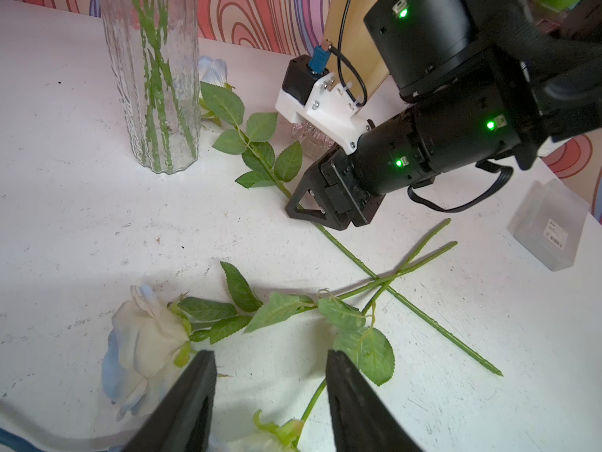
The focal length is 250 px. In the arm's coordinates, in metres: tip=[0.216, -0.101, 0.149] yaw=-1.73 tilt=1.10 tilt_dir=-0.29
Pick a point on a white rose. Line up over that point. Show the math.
White rose: pixel (148, 339)
Going straight down, the gripper lands at: (227, 390)
Offset right in the image ≈ -0.058 m
Offset up in the image ≈ 0.021 m
Image right, in the arm's axes = (cos(yaw), sin(yaw)) = (cos(-1.73), sin(-1.73)) = (-0.159, -0.987)
Image up, in the arm's axes = (-sin(yaw), cos(yaw)) = (0.987, -0.159)
Move = offset right × image right + offset up × image up = -0.058 × (-0.159, -0.987) + 0.021 × (0.987, -0.159) = (0.030, 0.054) m
Goal = tip + move = (0.216, -0.101) + (0.030, 0.054) = (0.246, -0.047) m
Length of the move = √(0.030² + 0.054²) = 0.062 m
Lined up already (within 0.02 m)? 0.062 ≥ 0.02, so no
